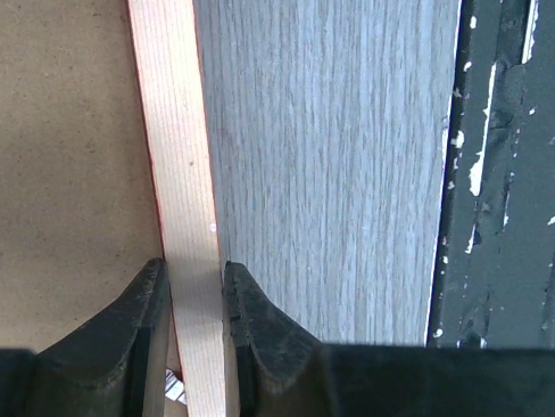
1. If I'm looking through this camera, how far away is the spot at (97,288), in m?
~0.153 m
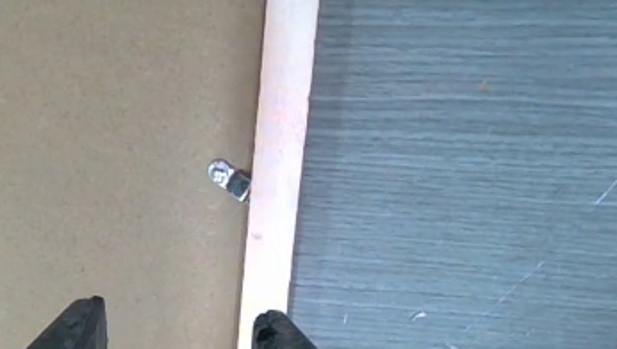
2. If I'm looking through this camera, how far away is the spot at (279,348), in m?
~0.118 m
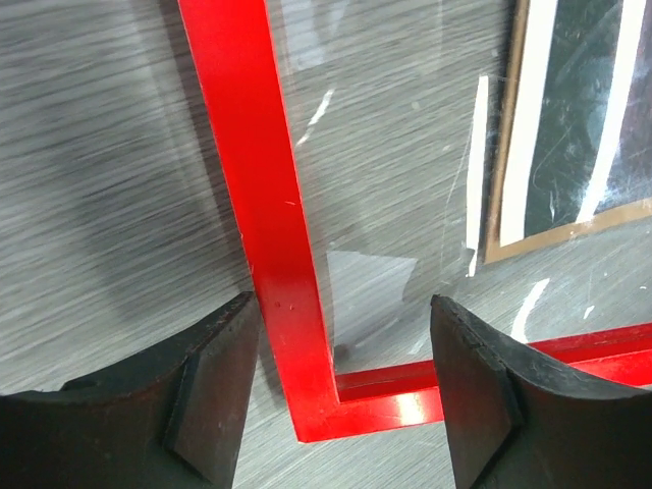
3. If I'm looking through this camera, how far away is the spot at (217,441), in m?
~0.101 m
